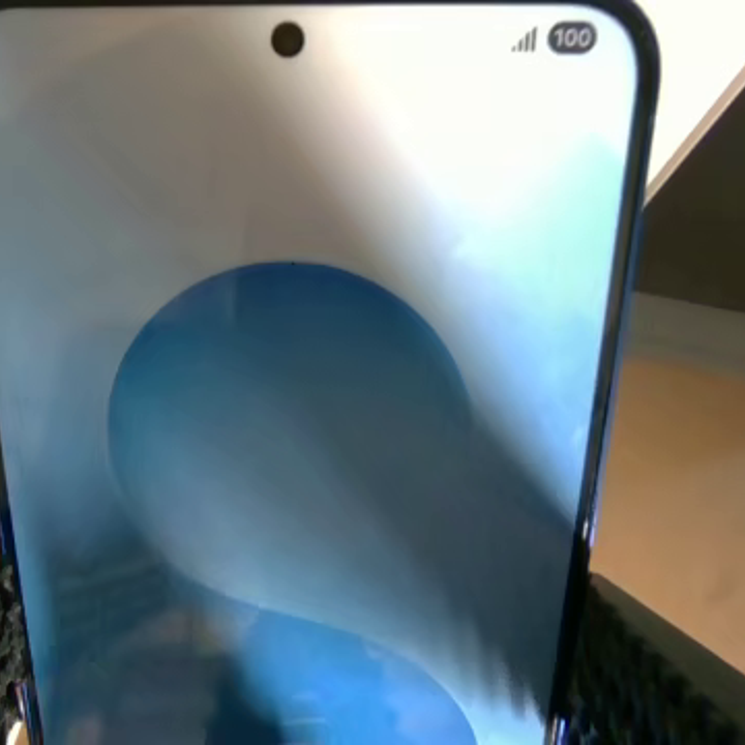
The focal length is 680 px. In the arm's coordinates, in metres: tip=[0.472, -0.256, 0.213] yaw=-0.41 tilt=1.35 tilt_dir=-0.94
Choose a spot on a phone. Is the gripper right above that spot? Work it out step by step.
Phone: pixel (299, 197)
Where the gripper would land: (290, 610)
Gap right in the image ≈ 0.031 m
Gap up in the image ≈ 0.047 m
Image right, in the arm's axes = (cos(yaw), sin(yaw)) = (cos(-0.41), sin(-0.41)) = (0.917, -0.399)
Image up, in the arm's axes = (-sin(yaw), cos(yaw)) = (0.399, 0.917)
Move = gap right × image right + gap up × image up = 0.031 × (0.917, -0.399) + 0.047 × (0.399, 0.917) = (0.047, 0.031) m
Target = tip + move = (0.472, -0.256) + (0.047, 0.031) = (0.519, -0.225) m
Distance to move = √(0.047² + 0.031²) = 0.056 m
Lined up (within 0.02 m)? 0.056 ≥ 0.02, so no
